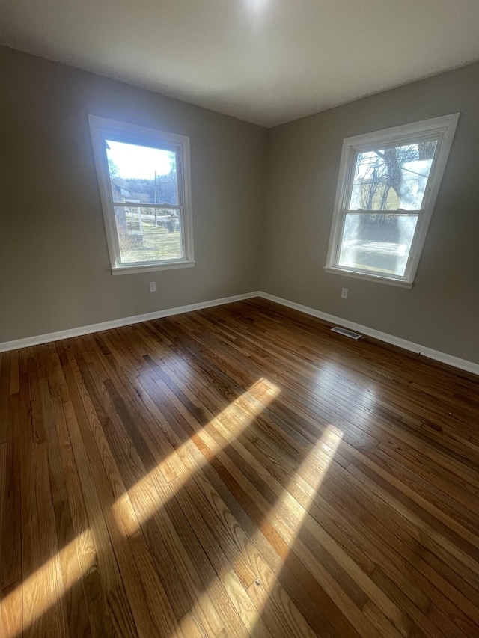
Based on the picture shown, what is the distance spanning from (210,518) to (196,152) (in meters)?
3.60

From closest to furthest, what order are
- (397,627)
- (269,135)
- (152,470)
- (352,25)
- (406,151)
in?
(397,627)
(152,470)
(352,25)
(406,151)
(269,135)

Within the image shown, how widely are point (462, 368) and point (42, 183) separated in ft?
14.1

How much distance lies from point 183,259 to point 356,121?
2.51 meters

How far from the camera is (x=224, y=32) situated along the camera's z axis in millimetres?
1805

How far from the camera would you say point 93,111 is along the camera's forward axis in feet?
8.04

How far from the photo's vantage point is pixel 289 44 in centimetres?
191

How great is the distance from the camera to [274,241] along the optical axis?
4.04 metres

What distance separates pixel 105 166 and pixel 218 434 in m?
2.81

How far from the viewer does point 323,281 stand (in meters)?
3.48

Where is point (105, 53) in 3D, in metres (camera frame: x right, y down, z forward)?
(-1.08, -2.14, 2.08)

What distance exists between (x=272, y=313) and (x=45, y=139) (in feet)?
10.0

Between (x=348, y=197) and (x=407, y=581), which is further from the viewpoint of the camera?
(x=348, y=197)

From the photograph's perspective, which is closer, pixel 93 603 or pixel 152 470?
pixel 93 603

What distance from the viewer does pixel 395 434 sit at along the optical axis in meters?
1.70

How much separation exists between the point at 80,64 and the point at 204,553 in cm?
361

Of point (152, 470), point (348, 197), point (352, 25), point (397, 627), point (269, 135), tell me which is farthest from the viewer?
point (269, 135)

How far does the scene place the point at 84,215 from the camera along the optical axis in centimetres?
265

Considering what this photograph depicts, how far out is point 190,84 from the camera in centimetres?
254

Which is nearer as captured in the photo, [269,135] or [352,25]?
[352,25]

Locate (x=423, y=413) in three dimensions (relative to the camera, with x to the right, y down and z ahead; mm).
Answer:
(1353, 692, 1893)

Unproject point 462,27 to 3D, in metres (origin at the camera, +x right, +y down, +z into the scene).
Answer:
(1.42, -1.87, 1.65)

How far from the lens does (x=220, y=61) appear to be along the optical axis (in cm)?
215
